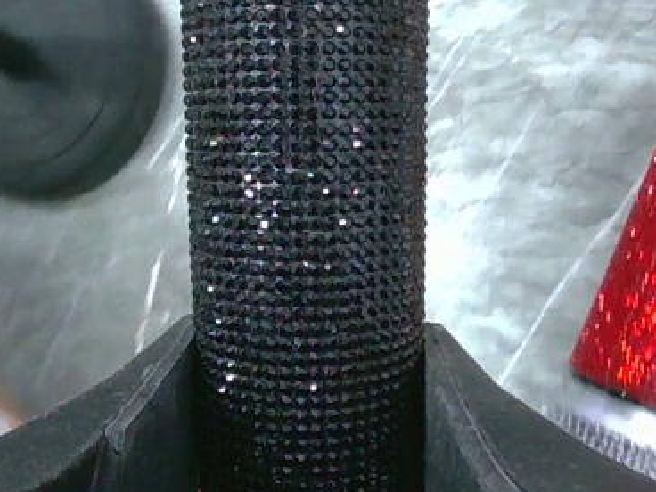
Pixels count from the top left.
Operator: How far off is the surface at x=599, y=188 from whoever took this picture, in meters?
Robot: 0.26m.
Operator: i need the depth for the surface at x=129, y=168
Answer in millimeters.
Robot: 313mm.
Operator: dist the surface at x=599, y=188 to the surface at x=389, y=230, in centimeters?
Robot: 17cm.
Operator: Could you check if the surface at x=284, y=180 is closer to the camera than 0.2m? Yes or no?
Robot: Yes.
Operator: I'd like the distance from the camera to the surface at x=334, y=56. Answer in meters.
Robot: 0.11m.
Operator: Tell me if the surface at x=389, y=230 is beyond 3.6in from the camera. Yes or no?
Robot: Yes.
